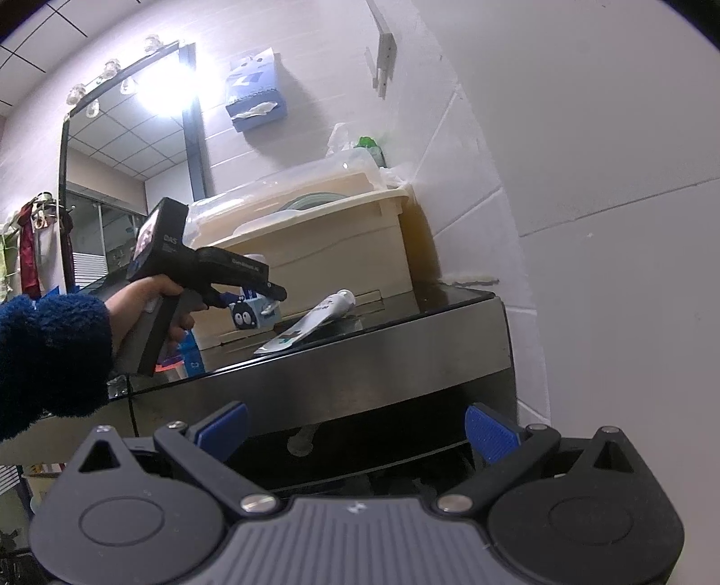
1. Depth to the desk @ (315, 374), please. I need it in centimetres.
32.5 cm
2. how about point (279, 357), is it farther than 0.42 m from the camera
no
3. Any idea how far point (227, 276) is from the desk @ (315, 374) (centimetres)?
13.0 cm
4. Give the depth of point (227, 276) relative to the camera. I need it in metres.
0.311 m
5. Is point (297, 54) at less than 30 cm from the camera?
no
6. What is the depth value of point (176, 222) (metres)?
0.289 m
